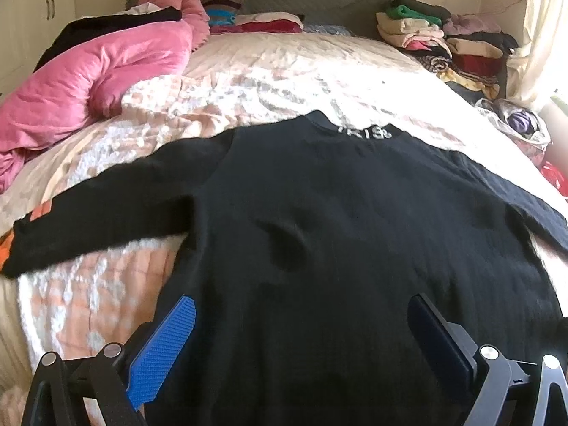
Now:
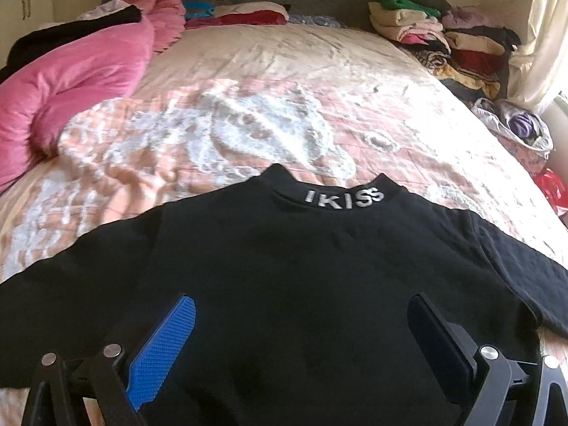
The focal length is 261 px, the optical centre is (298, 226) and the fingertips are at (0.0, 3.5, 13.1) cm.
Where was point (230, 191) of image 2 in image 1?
[284, 123]
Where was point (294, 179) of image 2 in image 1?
[328, 120]
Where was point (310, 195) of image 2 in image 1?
[340, 128]
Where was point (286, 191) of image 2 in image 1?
[324, 125]
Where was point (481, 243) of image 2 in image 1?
[469, 169]
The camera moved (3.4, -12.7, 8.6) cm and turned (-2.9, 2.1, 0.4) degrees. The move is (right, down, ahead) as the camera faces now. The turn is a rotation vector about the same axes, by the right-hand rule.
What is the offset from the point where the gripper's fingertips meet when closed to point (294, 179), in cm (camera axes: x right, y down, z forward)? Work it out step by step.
In image 1: (328, 120)
Lens distortion: too large to triangulate
Depth by eye ~ 27.1 cm
Right of the camera = (x - centre x) * depth / focal length = (294 - 298) * 27.1 / 261 = -0.4 cm
Down from the camera = (y - centre y) * depth / focal length = (179 - 226) * 27.1 / 261 = -4.9 cm
Offset = (right, down, depth) - fingertips = (-0.4, -4.9, 27.1) - (0.0, 3.5, 13.1) = (-0.4, -8.4, 14.0) cm
Between the fingers? no
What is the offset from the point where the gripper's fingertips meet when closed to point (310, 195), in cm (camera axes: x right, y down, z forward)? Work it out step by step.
In image 1: (340, 128)
Lens distortion: too large to triangulate
Depth by eye ~ 26.5 cm
Right of the camera = (x - centre x) * depth / focal length = (310 - 298) * 26.5 / 261 = 1.2 cm
Down from the camera = (y - centre y) * depth / focal length = (195 - 226) * 26.5 / 261 = -3.1 cm
Offset = (right, down, depth) - fingertips = (1.2, -3.1, 26.5) - (0.0, 3.5, 13.1) = (1.2, -6.6, 13.4) cm
Between the fingers? no
